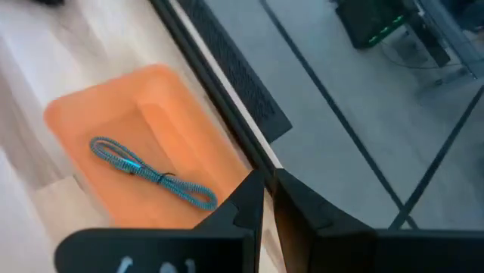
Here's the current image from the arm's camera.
Q1. How far do the fingertips need to slide left or right to match up with the orange tray near (140,109)? Reply in plain English.
A1. The horizontal offset in the image from the tool tip to the orange tray near (140,109) is 135 millimetres left.

Q2. Would a 100 millimetres advance of the TCP along its approach vector fall short of the orange tray near (140,109)? Yes or no?
A2. yes

